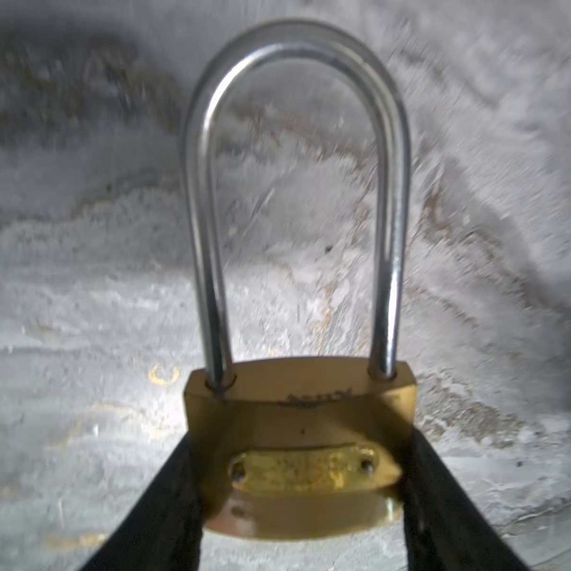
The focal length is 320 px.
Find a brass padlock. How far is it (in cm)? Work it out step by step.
Position in the image: (300, 427)
Opposite edges: (196, 281), (402, 278)
Apparent size = √((402 − 196)² + (281 − 278)²) = 206 px
Real size ≈ 5.1 cm
Distance = focal length × real size ÷ apparent size = 320 × 5.1 ÷ 206 = 7.9 cm
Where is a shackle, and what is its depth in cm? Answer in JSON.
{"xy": [290, 38], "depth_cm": 6.2}
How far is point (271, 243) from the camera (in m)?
0.175
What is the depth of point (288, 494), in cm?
7.9
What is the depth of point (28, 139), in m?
0.139
